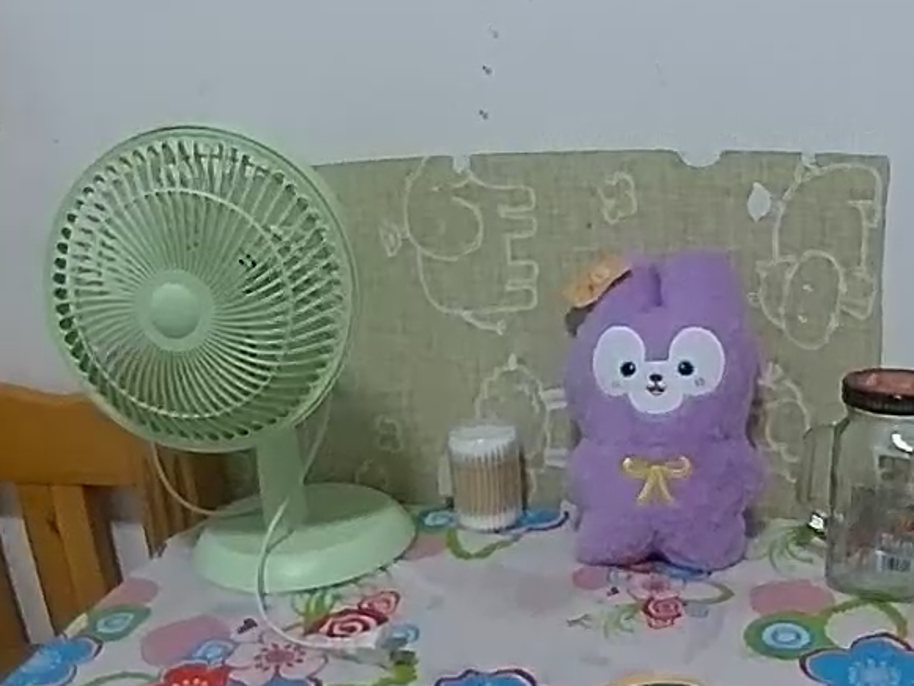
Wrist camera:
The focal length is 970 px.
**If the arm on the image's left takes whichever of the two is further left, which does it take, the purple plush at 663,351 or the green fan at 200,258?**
the green fan

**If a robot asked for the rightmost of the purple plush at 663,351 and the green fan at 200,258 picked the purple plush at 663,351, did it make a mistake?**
no

